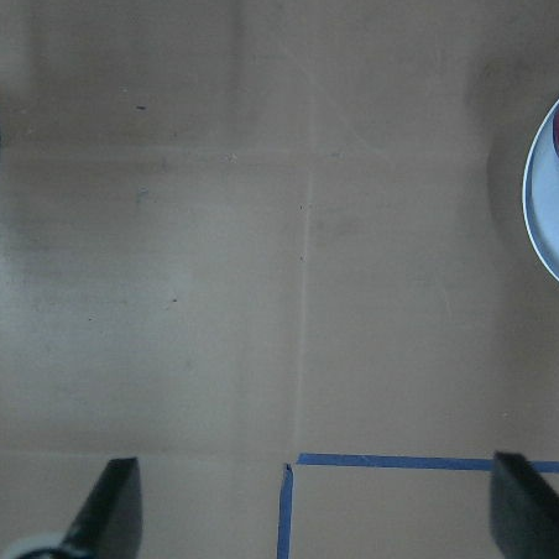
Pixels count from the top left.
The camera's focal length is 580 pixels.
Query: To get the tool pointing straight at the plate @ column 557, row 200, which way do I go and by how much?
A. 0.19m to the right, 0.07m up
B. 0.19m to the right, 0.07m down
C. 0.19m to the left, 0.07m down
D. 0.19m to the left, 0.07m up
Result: A. 0.19m to the right, 0.07m up
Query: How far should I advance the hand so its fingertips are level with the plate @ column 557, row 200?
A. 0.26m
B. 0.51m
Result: A. 0.26m
